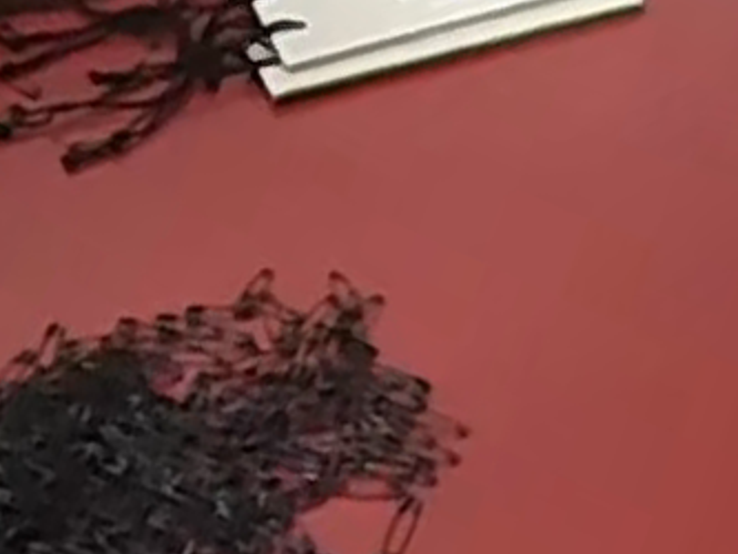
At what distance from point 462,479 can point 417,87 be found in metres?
0.154

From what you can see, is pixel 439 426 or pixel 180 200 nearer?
pixel 439 426

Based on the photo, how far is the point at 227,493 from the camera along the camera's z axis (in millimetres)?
358

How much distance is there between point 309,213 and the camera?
17.00 inches

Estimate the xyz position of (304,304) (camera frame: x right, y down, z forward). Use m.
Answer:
(-0.017, 0.007, 0.409)

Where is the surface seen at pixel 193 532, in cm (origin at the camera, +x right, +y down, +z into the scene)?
(-3.9, 5.7, 35.0)

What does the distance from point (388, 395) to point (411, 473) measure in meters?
0.025

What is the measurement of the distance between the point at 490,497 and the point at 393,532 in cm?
2.5

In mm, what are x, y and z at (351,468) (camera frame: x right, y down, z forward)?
(-4, 45, 364)

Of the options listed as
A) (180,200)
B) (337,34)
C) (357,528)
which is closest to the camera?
(357,528)

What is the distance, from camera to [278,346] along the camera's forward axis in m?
0.396

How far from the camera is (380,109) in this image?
1.529ft

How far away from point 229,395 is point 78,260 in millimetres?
70

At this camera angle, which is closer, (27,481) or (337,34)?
(27,481)

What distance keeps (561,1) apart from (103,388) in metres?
0.213

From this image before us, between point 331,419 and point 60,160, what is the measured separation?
138 millimetres

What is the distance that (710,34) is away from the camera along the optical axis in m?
0.496

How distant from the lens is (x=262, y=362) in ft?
1.285

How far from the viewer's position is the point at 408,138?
1.506 feet

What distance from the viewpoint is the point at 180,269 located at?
1.371ft

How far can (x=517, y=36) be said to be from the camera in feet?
1.620

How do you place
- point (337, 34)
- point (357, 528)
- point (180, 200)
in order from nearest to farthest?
point (357, 528) < point (180, 200) < point (337, 34)
